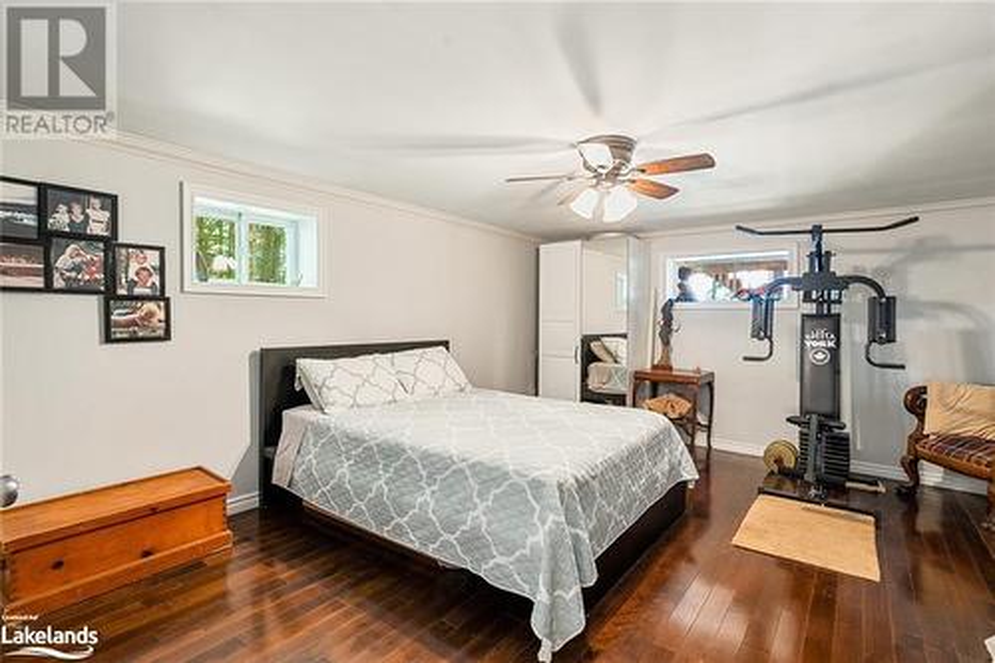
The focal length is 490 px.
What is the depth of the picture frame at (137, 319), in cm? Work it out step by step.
Opposite edges: (103, 320), (171, 320)
True span ≈ 38.4 cm
Apparent span = 171 - 103 = 68 px
Depth = focal length · true span / apparent span = 490 · 38.4 / 68 = 276.7 cm
